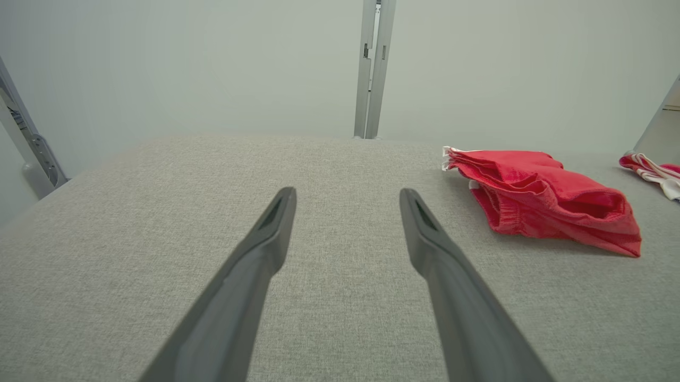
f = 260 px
In the comparison between pixel (x=432, y=157) and pixel (x=589, y=295), the closer to the camera is pixel (x=589, y=295).
Measured point to point, pixel (x=432, y=157) and pixel (x=56, y=284) are 0.457m apart.
Of the two, pixel (x=125, y=320) and pixel (x=222, y=237), the one nearest the camera is pixel (x=125, y=320).
The camera is separated from pixel (x=533, y=249) by 0.253m.
The camera is separated from pixel (x=196, y=88) by 0.725m.
Along the camera's viewing axis, pixel (x=56, y=284) is 0.204m out.
distance from pixel (x=533, y=249) to pixel (x=589, y=295) is roughly 0.056m
